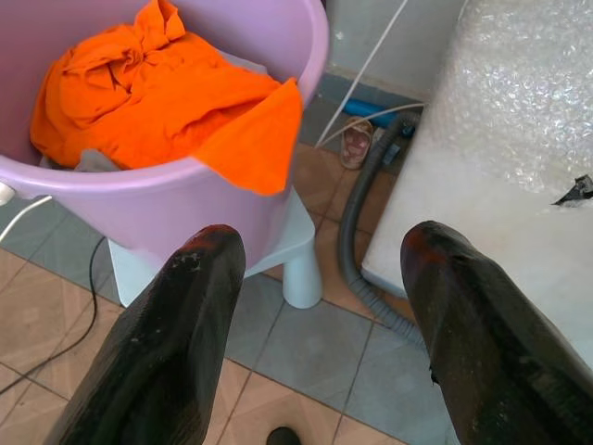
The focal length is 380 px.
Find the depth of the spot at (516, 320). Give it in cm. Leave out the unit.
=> 6.1
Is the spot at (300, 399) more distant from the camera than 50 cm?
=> yes
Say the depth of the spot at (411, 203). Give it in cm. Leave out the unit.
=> 51.5
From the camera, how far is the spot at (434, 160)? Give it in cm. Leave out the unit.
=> 41.4
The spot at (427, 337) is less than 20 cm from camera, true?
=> yes
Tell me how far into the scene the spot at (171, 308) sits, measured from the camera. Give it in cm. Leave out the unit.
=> 6.3
